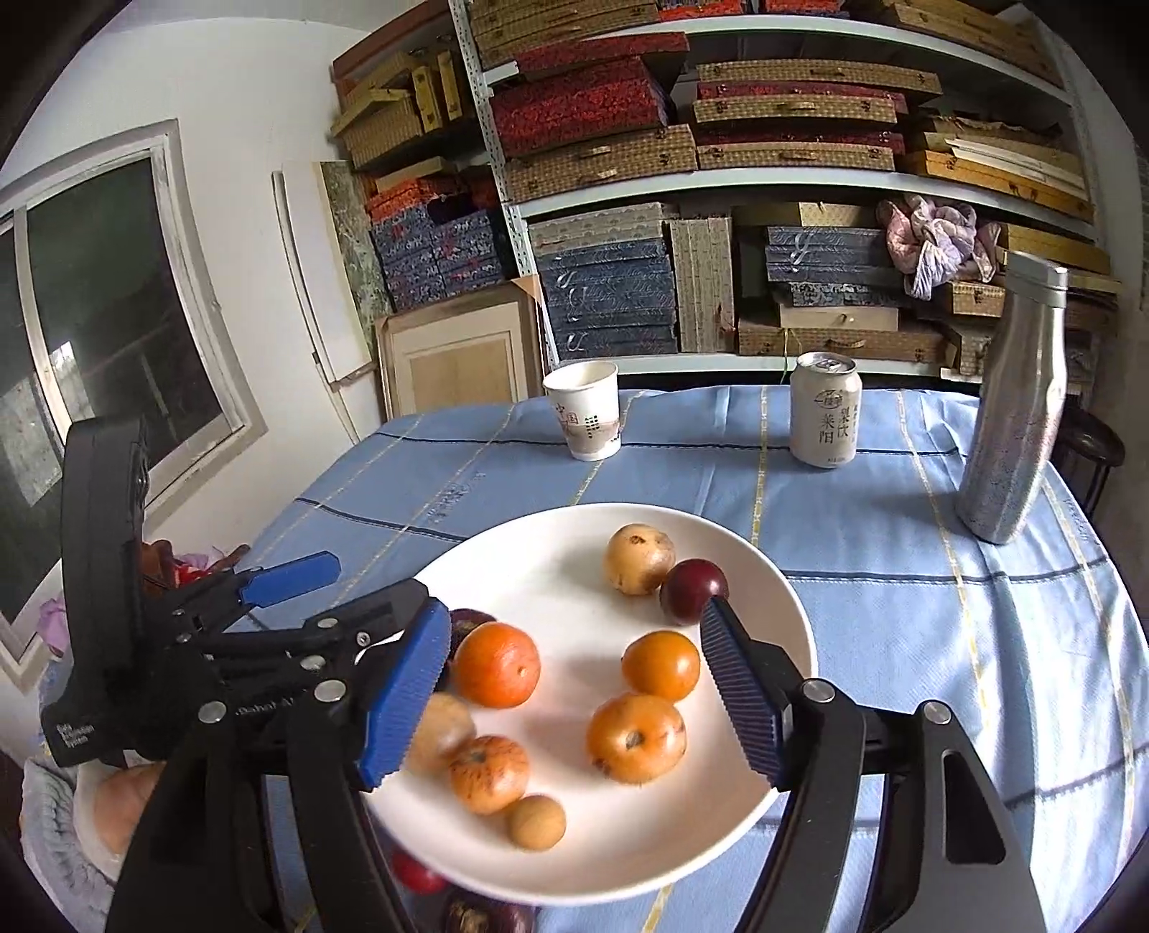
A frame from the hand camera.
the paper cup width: 0.060 m
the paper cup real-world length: 0.102 m
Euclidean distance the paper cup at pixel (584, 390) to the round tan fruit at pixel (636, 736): 0.299 m
